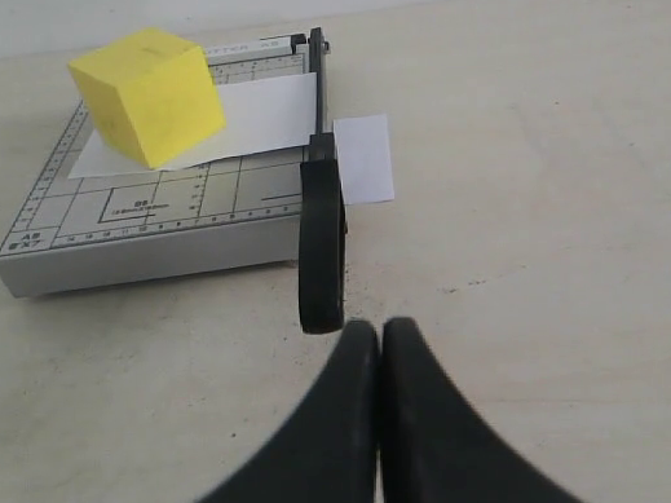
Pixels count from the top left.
- 100 mm wide hole, the yellow cube at (146,85) pass or not
- Yep.
- Between the paper at (270,111) and the yellow cube at (146,85), which is at greater depth?
- The paper.
- Compute the norm of the vector from the yellow cube at (146,85) to the paper at (270,111).
- 90 mm.
